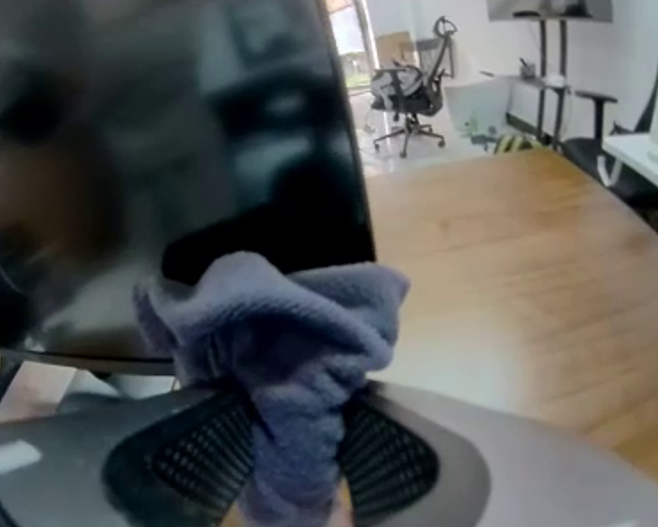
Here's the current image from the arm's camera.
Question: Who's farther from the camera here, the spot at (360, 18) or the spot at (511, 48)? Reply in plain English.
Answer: The spot at (360, 18), by depth.

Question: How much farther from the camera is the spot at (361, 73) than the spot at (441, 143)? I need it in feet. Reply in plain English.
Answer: Roughly 7.1 feet.

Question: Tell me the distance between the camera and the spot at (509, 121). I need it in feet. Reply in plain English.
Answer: I'd say 7.2 feet.

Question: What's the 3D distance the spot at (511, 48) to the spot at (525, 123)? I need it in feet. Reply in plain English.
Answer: Looks like 2.3 feet.

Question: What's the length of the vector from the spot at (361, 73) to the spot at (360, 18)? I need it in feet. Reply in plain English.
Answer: Estimated: 3.2 feet.

